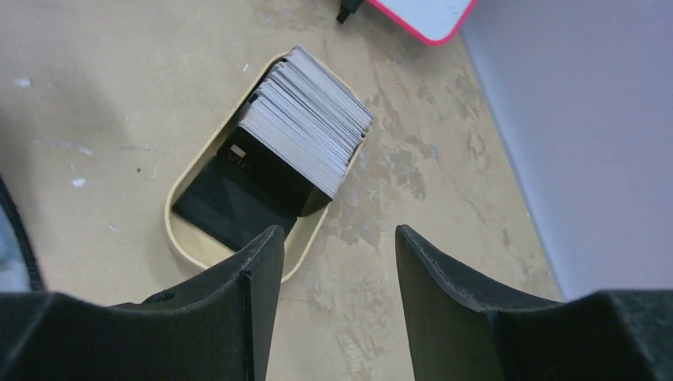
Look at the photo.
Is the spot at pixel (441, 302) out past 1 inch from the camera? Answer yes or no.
Yes.
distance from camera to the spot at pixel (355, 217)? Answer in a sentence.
The scene depth at the spot at pixel (355, 217) is 13.2 inches.
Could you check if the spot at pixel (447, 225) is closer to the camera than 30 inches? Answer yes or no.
Yes.
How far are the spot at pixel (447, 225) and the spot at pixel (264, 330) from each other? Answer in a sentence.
A string stretched from the spot at pixel (447, 225) to the spot at pixel (264, 330) would measure 12.7 inches.
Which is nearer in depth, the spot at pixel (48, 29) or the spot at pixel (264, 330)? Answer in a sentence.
The nearer to the camera, of the spot at pixel (48, 29) and the spot at pixel (264, 330), is the spot at pixel (264, 330).
